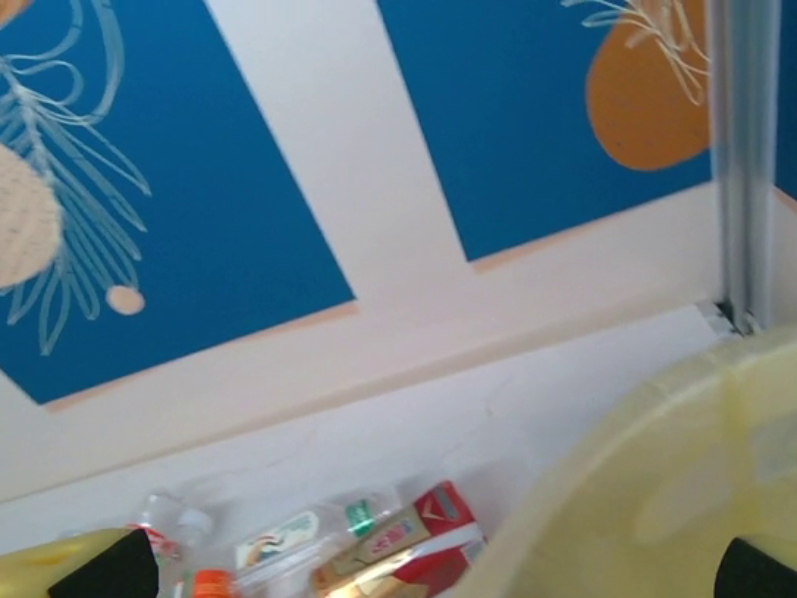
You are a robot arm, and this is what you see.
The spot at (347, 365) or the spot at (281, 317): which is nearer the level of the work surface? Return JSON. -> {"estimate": "spot at (347, 365)"}
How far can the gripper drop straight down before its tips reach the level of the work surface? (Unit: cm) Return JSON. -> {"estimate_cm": 35.0}
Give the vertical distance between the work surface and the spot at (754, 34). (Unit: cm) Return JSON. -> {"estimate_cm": 25.8}
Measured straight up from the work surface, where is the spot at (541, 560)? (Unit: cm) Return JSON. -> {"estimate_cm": 29.6}
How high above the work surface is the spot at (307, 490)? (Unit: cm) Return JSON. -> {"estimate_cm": 0.0}
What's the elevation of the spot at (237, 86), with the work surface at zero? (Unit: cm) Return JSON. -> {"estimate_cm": 35.7}
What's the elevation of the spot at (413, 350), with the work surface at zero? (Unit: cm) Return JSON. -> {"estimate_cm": 3.9}
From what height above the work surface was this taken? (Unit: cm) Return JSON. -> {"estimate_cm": 43.1}
